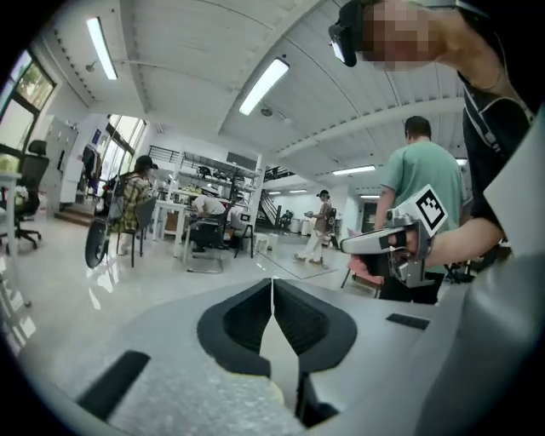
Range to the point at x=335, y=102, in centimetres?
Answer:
around 162.8 cm
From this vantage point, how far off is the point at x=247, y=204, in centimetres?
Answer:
around 314.9 cm
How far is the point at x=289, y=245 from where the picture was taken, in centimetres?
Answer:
around 425.6 cm
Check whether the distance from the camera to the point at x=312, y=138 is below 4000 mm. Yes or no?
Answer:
yes
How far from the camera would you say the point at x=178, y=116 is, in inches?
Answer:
around 90.7 in
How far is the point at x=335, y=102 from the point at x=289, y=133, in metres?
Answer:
around 1.372 m
